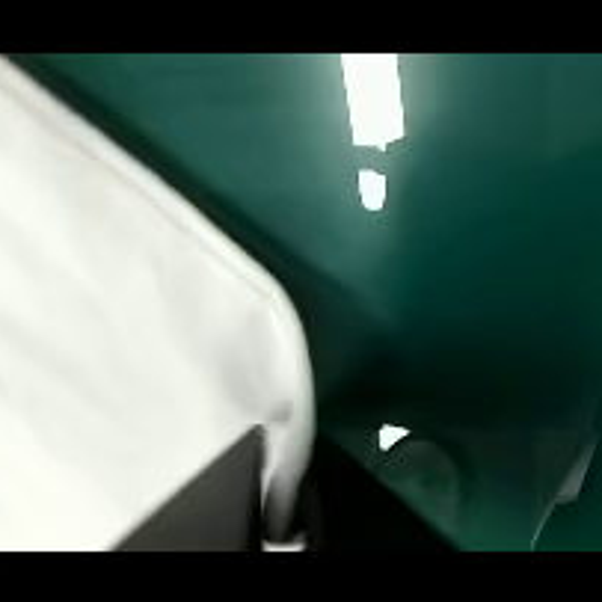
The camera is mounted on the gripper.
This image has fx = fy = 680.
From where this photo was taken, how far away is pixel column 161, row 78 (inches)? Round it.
6

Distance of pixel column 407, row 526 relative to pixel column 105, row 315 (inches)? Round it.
4

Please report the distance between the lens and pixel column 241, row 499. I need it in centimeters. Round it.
12

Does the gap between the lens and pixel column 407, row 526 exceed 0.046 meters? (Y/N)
Y

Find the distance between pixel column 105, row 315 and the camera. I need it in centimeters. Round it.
16

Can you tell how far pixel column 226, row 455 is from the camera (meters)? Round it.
0.14

